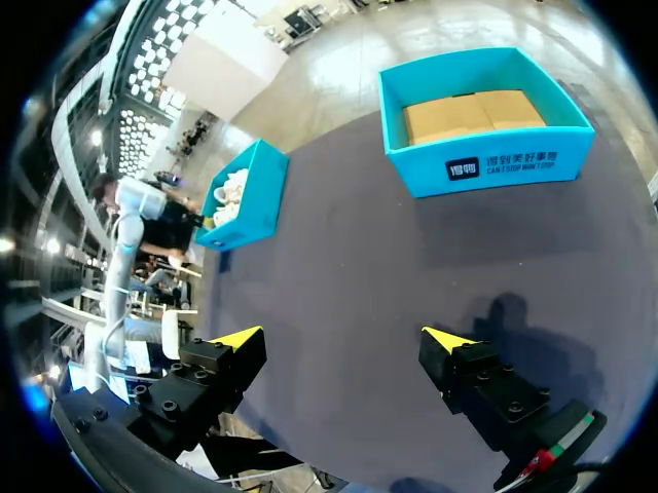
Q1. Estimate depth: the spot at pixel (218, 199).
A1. About 28.8 inches

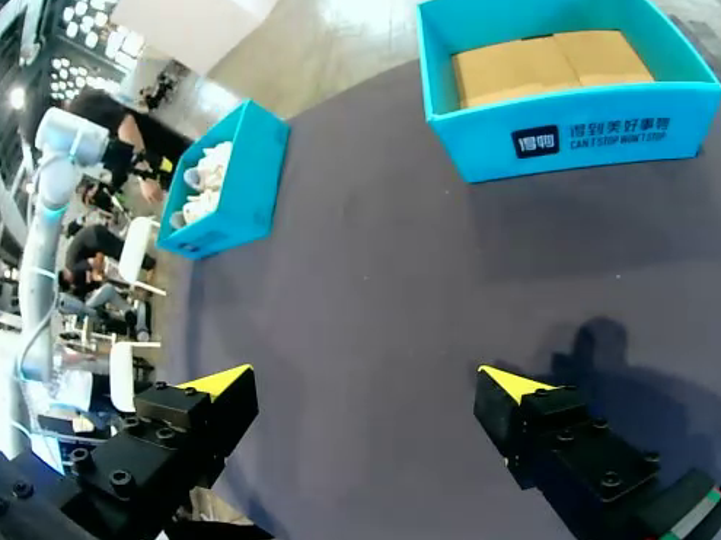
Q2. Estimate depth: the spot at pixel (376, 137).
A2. About 20.5 inches

